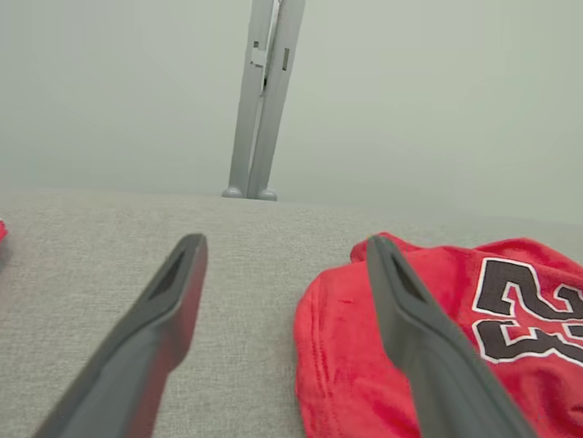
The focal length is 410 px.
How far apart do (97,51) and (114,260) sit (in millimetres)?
437

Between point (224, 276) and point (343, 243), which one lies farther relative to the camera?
point (343, 243)

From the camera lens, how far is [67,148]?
2.146 feet

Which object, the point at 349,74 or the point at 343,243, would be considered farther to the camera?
the point at 349,74

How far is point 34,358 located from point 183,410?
3.56 inches

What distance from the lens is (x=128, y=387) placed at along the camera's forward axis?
0.064 meters

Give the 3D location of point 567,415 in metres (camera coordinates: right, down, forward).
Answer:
(0.146, 0.104, 0.212)

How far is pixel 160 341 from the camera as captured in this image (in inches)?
2.92

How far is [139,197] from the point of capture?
1.333 ft

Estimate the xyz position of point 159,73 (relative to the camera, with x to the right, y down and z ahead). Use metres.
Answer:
(-0.210, -0.232, 0.632)

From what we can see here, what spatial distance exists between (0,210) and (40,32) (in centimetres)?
36.7

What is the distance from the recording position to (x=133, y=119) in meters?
0.657

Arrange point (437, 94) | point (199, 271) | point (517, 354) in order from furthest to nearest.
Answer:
point (437, 94), point (517, 354), point (199, 271)

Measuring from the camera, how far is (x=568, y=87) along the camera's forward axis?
32.55 inches

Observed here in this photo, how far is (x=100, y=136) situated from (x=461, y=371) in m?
0.704

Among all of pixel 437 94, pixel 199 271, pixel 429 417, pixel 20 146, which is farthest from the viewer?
pixel 437 94

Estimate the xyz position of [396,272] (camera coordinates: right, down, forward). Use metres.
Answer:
(0.024, 0.012, 0.092)

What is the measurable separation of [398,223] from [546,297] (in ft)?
0.680

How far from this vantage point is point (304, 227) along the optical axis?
418mm

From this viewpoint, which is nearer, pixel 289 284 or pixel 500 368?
pixel 500 368

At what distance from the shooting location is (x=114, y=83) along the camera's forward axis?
24.53 inches

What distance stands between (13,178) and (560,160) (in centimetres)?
111.0

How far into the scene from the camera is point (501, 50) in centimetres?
75.0
